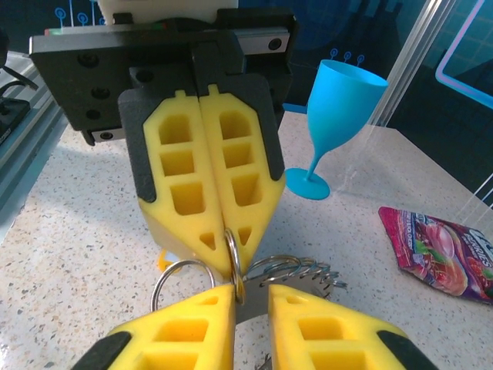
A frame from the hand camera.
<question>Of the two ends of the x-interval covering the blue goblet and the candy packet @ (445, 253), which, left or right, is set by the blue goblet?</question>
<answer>Left.</answer>
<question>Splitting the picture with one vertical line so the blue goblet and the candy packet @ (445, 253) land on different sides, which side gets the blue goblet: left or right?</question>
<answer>Left.</answer>
